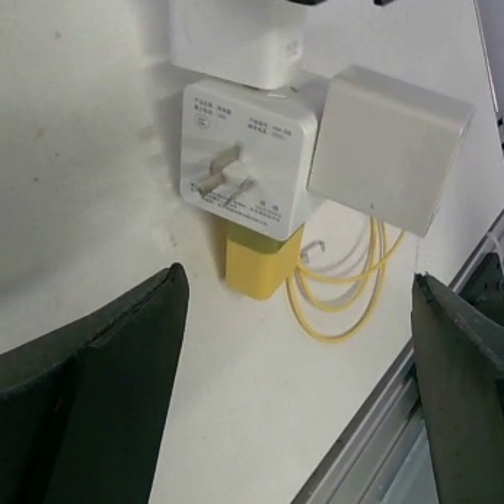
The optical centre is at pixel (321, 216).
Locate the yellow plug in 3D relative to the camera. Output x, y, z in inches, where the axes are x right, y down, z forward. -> (-1.1, 0.9, 10.7)
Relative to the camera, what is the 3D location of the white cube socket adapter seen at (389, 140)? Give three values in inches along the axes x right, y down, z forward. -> (1.0, -1.1, 8.6)
